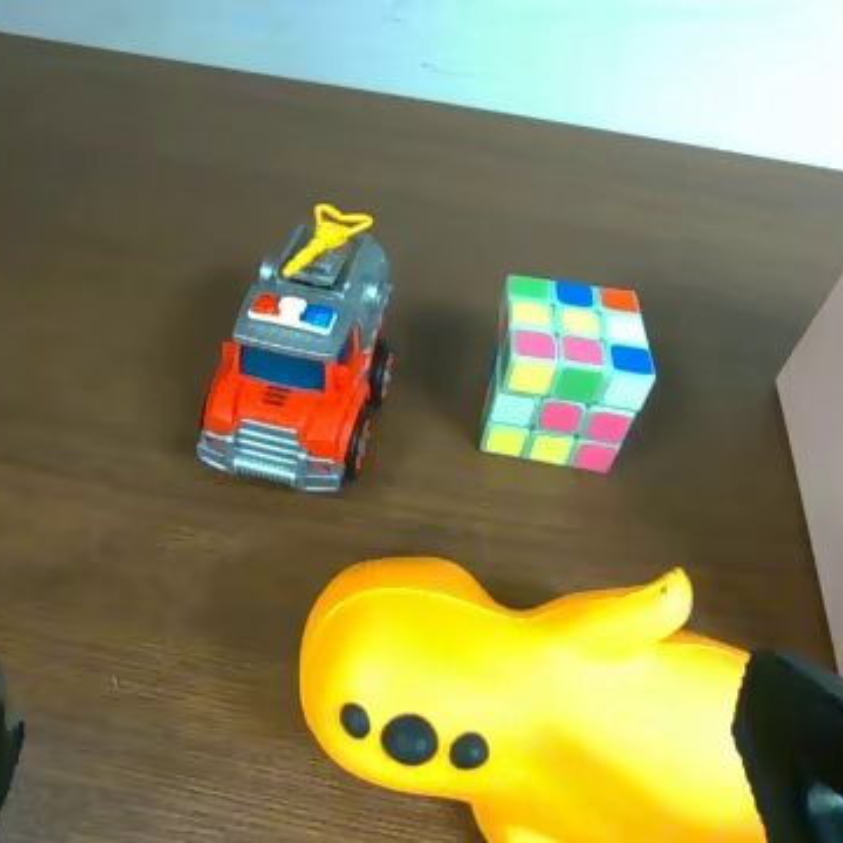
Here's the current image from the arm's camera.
Input: Is a small leftward camera yaw a good way to centre the multicoloured cube at (572,373)?
Output: no
Input: Suppose a robot must pull the multicoloured cube at (572,373), not push it, so it lines up with the image centre. Which side of the multicoloured cube at (572,373) should the gripper hold, left or right?
Output: left
Input: In a mirrored, selfie-style preview of this shot, which way from the truck is the orange toy: right or left?
Output: left
Input: Someone faces the lens and wants the orange toy. Starting from the truck, which way should they reach, their left or right?
Output: left
Input: Assuming identical actual sizes, which would cover more pixels: the truck or the orange toy?
Output: the orange toy
Input: After applying np.flipud to the image, which would appear lower, the multicoloured cube at (572,373) or the orange toy?
Output: the multicoloured cube
